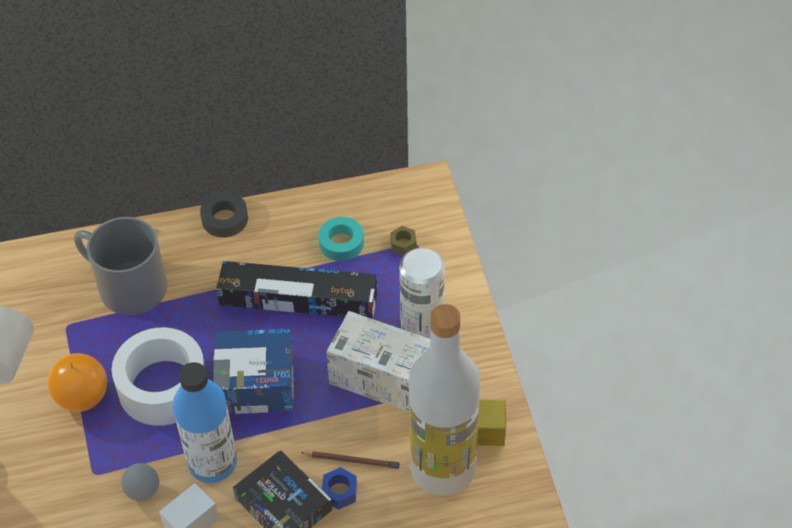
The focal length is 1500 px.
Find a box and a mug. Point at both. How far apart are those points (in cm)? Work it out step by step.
Box: at (282, 495), depth ≈ 169.0 cm
Mug: at (124, 253), depth ≈ 191.1 cm
Difference in the image plane ≈ 34.9 cm
Depth difference = 191.1 - 169.0 = 22.1 cm
Distance = sqrt(difference in the image plane^2 + depth difference^2) = sqrt(34.9^2 + 22.1^2) = 41.3 cm
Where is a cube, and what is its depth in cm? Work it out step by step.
Location: (492, 422)
Edges: (491, 444), (492, 400)
Apparent span = sqrt((492 - 491)^2 + (444 - 400)^2) = 44 px
Real span ≈ 5.2 cm
Depth = focal length * real span / apparent span = 1500 * 5.2 / 44 = 177.3 cm
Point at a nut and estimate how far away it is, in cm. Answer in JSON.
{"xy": [400, 235], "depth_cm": 193.9}
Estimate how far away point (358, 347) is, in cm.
175.8
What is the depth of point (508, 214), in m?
3.060
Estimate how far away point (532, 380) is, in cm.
281.5
